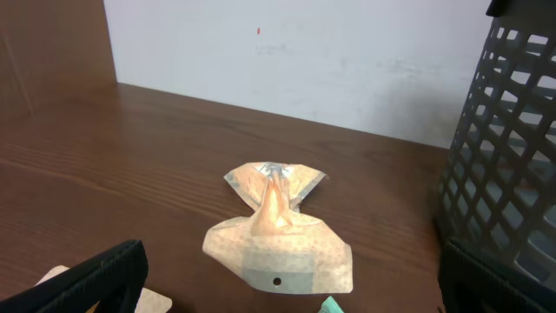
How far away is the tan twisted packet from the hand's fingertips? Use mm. 174
